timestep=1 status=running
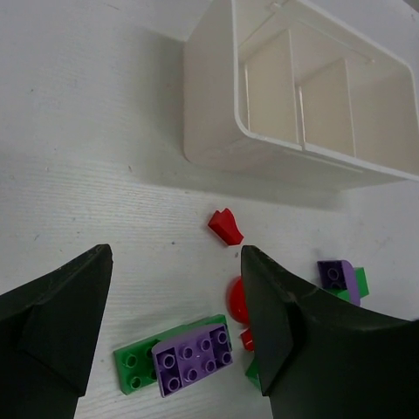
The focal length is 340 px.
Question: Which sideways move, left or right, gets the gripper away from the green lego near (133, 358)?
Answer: Right

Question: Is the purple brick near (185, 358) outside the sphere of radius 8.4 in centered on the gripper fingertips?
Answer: No

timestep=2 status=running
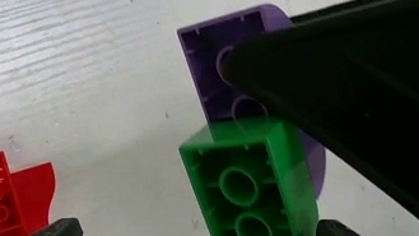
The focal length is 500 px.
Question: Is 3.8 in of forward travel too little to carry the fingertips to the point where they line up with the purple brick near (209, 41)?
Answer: No

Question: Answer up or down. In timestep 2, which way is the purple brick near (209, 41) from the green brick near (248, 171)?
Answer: Up

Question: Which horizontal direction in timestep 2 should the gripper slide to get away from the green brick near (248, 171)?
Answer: Left

